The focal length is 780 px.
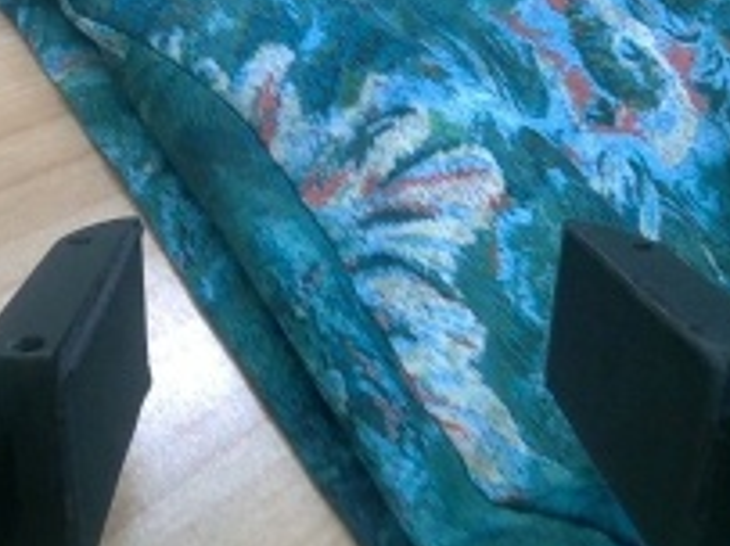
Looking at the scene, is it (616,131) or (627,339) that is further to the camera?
(616,131)

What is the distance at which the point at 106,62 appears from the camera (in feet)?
0.47

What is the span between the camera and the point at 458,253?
0.494ft

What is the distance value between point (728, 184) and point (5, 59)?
0.17 m

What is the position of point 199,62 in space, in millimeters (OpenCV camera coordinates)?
(-30, -38, 137)

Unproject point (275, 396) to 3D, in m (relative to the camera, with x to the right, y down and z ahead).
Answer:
(-0.016, 0.021, 0.133)

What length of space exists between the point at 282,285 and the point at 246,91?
0.117ft

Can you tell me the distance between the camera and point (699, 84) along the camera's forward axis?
0.704ft

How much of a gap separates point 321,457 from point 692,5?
0.18 metres

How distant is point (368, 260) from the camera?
0.14 metres

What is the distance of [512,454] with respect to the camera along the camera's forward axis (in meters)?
0.14

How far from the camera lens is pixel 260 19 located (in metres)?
0.14

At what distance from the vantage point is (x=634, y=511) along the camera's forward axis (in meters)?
0.09

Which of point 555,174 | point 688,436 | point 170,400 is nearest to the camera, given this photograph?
point 688,436

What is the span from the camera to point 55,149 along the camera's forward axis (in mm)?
146

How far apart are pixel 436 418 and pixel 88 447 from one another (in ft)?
0.23

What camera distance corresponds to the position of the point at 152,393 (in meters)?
0.13

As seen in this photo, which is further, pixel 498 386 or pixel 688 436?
pixel 498 386

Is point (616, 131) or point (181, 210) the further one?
point (616, 131)

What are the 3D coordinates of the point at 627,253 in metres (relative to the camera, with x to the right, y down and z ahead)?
(0.030, -0.002, 0.094)

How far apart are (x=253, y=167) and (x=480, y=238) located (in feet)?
0.15

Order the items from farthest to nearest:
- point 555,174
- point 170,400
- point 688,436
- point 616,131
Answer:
point 616,131, point 555,174, point 170,400, point 688,436
